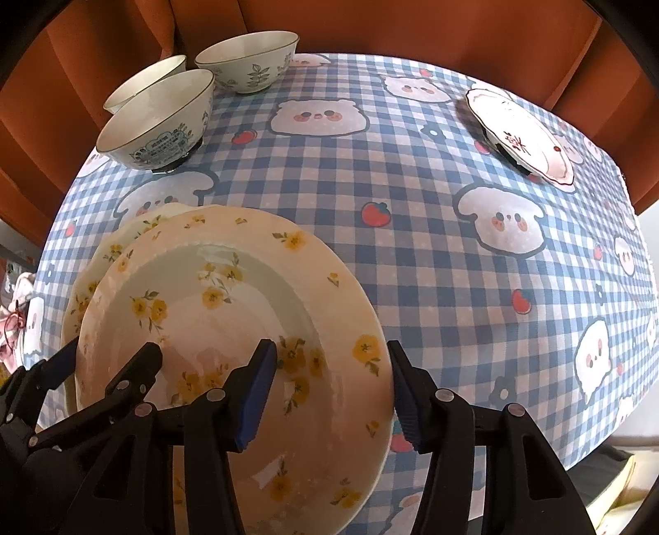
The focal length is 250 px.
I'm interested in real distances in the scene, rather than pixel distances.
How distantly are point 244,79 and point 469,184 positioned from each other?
26.1 centimetres

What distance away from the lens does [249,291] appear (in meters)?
0.136

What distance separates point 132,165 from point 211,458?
229 millimetres

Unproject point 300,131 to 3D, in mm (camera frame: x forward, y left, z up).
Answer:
(219, 28, 150)

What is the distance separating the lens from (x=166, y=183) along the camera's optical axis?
199 mm

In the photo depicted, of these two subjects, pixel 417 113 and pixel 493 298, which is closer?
pixel 493 298

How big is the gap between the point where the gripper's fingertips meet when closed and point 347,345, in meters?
0.029

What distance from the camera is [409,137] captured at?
0.723 feet

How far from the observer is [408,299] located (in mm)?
167

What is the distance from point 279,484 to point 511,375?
6.98 inches

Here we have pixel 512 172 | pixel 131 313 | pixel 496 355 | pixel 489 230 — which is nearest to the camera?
pixel 131 313

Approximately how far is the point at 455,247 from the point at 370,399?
14.2 centimetres

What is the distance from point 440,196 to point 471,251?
0.056 metres

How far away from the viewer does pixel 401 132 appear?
0.222 m

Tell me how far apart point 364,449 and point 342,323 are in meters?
0.055

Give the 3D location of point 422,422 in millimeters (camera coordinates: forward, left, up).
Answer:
(68, -30, -45)

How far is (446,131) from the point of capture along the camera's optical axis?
231 mm

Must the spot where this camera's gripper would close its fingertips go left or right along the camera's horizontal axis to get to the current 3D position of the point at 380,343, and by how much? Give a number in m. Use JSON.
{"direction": "right", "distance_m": 0.021}

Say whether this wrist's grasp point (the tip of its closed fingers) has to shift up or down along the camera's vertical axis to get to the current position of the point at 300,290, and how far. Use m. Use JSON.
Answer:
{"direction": "up", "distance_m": 0.033}

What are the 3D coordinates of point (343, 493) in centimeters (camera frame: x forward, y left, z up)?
(7.9, -0.7, -8.8)

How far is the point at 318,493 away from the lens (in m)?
0.083

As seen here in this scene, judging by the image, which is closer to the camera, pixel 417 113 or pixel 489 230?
pixel 489 230

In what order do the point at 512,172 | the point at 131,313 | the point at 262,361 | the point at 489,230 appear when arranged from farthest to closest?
the point at 512,172 → the point at 489,230 → the point at 131,313 → the point at 262,361

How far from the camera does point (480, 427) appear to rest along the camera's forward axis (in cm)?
6.2

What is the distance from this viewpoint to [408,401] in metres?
0.080

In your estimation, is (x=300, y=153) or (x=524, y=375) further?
(x=300, y=153)

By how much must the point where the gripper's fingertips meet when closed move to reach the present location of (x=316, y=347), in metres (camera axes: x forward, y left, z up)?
(-0.021, 0.006, 0.008)
